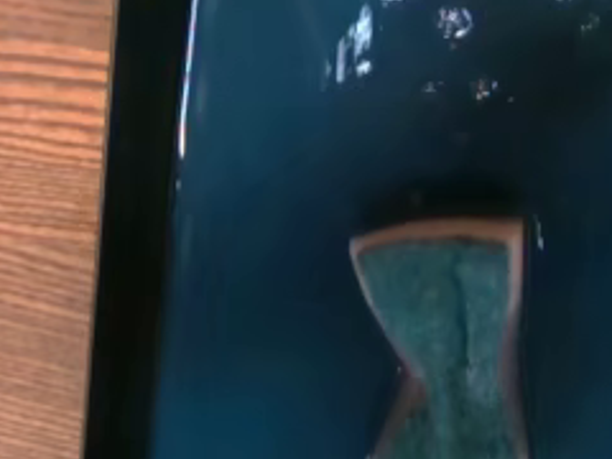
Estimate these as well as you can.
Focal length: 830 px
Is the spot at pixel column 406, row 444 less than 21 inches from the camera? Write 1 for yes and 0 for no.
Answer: 1
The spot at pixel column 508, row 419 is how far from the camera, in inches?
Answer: about 10.2 inches
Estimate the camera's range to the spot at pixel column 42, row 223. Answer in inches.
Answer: about 12.3 inches
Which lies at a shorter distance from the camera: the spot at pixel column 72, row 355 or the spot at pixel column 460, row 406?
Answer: the spot at pixel column 460, row 406
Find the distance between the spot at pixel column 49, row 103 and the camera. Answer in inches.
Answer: about 12.0 inches
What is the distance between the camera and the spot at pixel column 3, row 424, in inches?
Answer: about 13.0 inches
